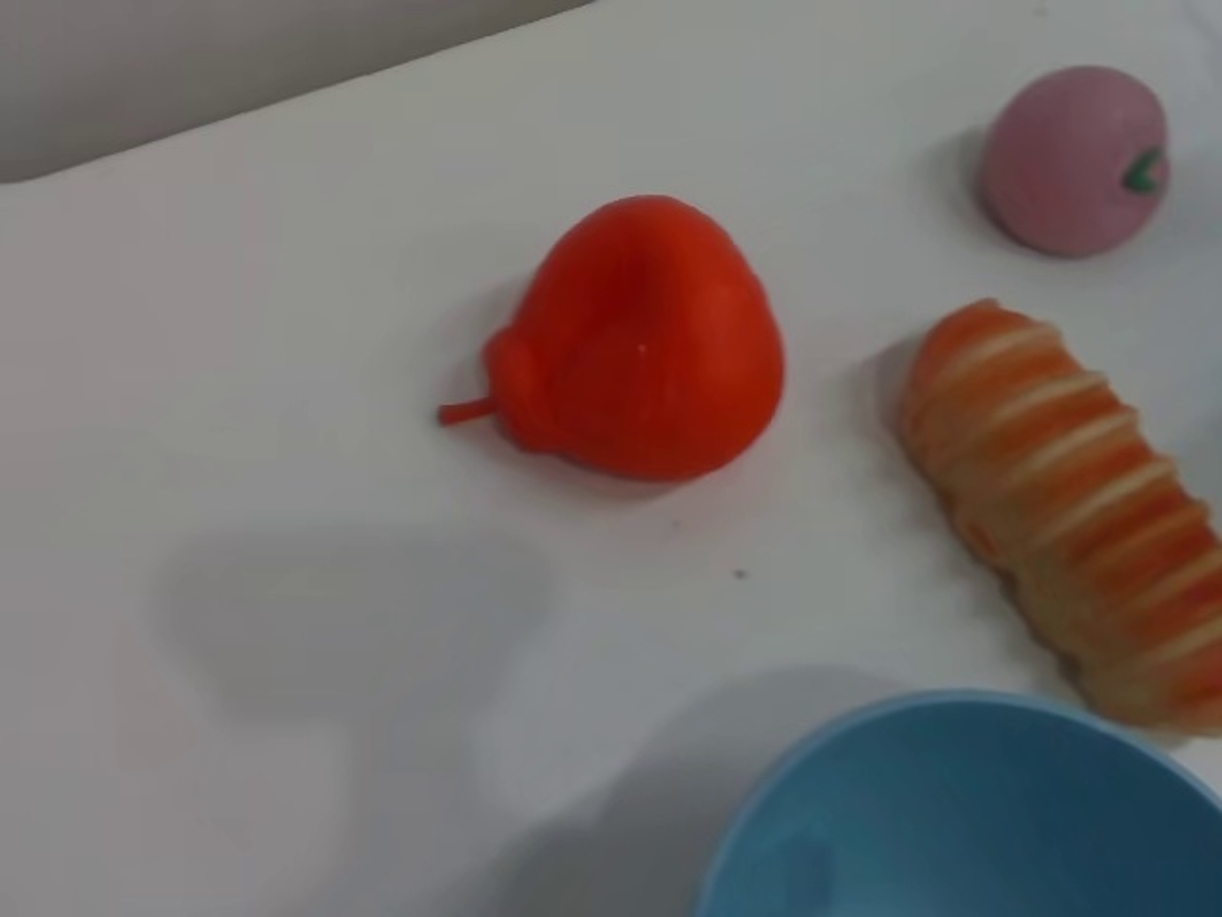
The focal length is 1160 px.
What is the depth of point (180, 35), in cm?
39.3
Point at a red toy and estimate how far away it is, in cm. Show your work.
Pixel: (640, 363)
Edges: (529, 288), (757, 438)
Apparent size = √((757 − 529)² + (438 − 288)²) = 273 px
True size ≈ 8.0 cm
Depth = focal length × true size ÷ apparent size = 1160 × 8.0 ÷ 273 = 34.0 cm
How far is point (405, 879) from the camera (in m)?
0.295
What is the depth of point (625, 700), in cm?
32.6
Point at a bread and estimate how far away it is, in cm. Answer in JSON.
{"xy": [1070, 507], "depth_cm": 32.9}
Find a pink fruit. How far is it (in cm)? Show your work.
Pixel: (1075, 159)
Edges: (996, 120), (1160, 202)
Apparent size = √((1160 − 996)² + (202 − 120)²) = 183 px
True size ≈ 6.5 cm
Depth = focal length × true size ÷ apparent size = 1160 × 6.5 ÷ 183 = 41.2 cm
